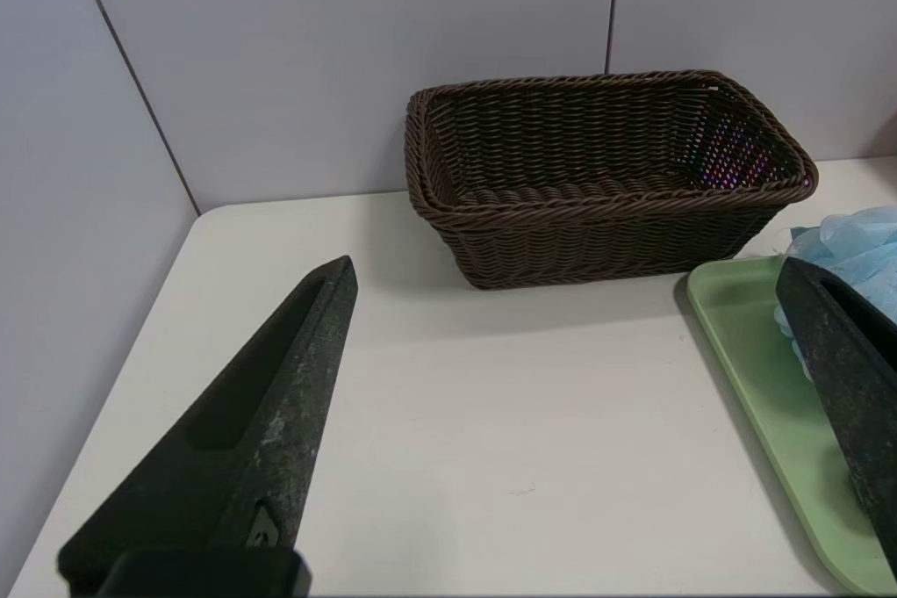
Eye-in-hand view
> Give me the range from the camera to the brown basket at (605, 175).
568 mm
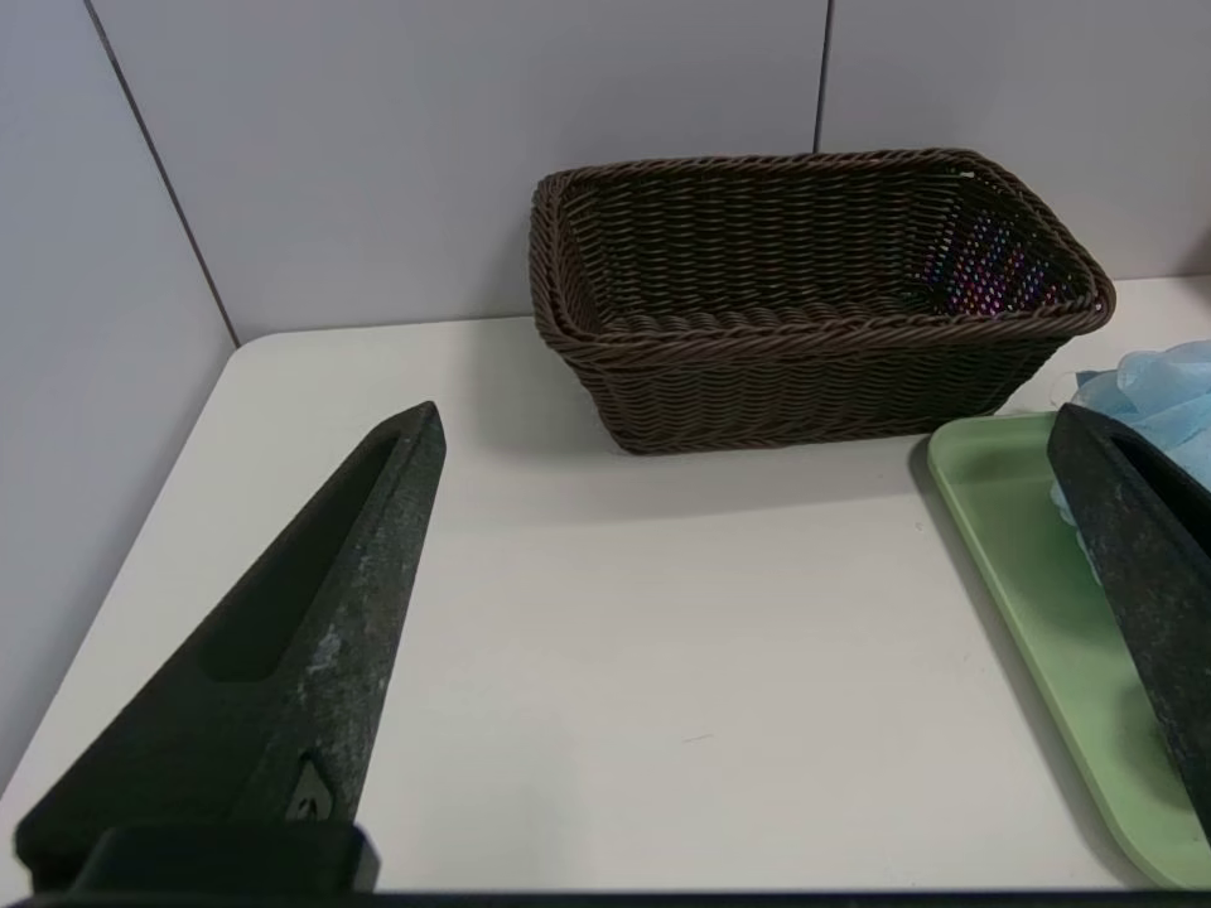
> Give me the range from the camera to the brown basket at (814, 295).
574 mm
